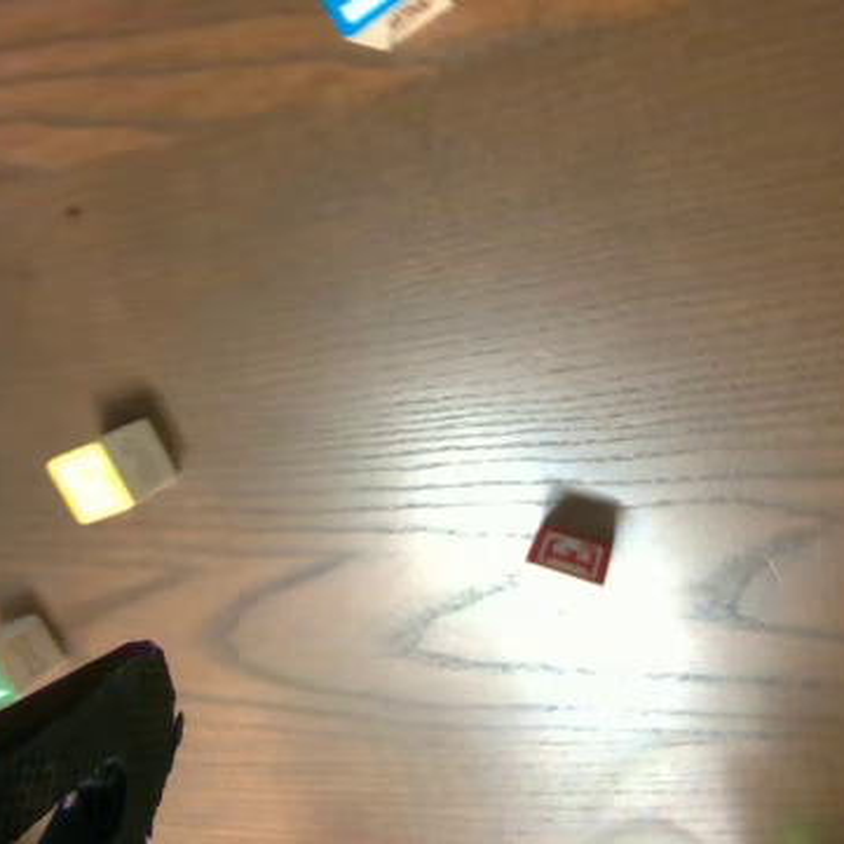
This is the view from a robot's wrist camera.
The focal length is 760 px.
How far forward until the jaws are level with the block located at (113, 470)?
The block located at (113, 470): 7.7 inches.
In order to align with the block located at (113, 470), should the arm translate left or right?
Left, that's it.
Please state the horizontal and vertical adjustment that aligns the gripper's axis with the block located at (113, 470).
Move the gripper 6.7 inches left and 2.9 inches down.
